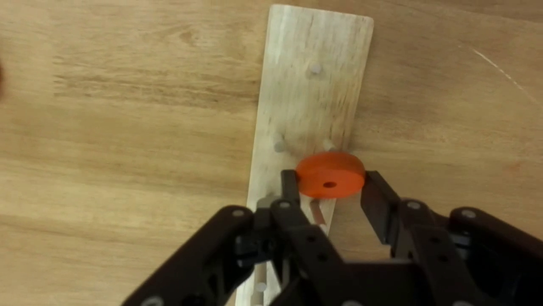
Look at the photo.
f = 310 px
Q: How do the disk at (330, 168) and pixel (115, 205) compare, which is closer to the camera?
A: disk at (330, 168)
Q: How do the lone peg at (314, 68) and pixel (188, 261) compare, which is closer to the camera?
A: pixel (188, 261)
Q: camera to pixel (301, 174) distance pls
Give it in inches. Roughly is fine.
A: 6
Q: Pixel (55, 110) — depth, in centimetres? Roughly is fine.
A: 17
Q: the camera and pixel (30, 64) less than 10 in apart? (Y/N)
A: Y
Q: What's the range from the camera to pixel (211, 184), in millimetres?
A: 194
